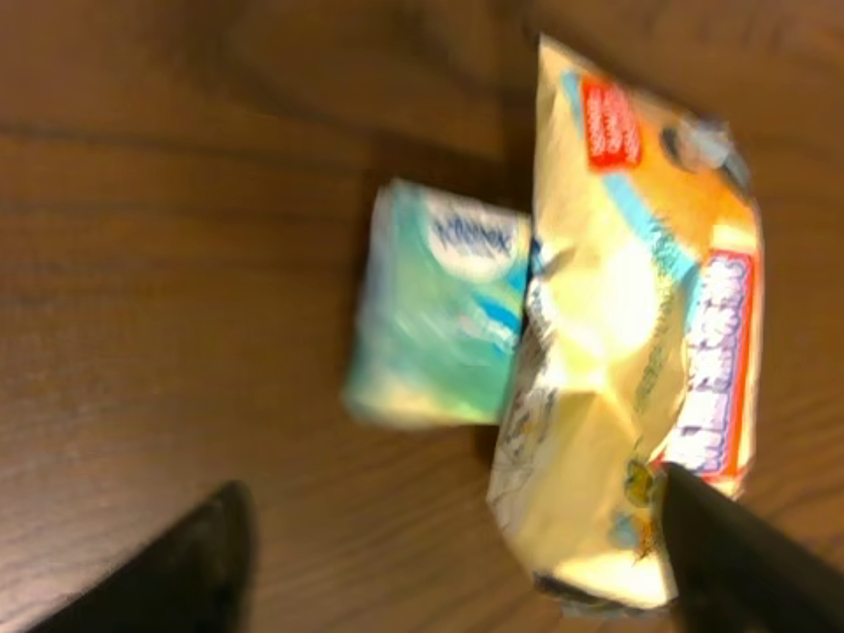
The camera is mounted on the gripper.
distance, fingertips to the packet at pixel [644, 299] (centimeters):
12.1
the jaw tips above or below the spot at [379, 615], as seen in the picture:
above
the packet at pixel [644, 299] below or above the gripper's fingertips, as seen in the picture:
above
